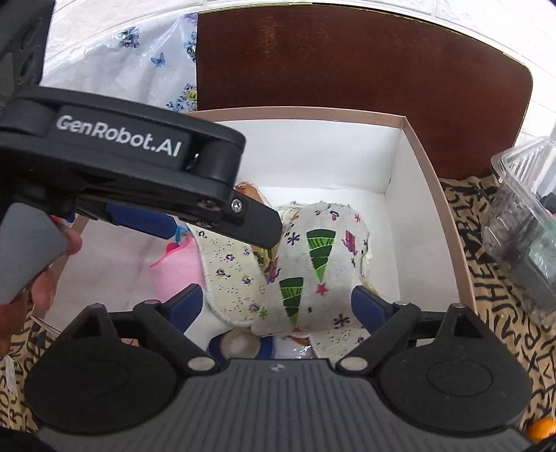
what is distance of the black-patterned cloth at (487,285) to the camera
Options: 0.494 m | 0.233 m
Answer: 0.233 m
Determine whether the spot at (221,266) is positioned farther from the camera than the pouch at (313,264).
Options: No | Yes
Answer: Yes
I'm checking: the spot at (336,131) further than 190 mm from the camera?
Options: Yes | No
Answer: Yes
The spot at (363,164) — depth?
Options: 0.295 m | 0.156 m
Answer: 0.295 m
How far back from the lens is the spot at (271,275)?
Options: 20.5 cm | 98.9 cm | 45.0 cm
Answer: 20.5 cm
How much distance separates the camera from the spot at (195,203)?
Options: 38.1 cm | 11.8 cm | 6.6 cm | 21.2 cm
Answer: 6.6 cm
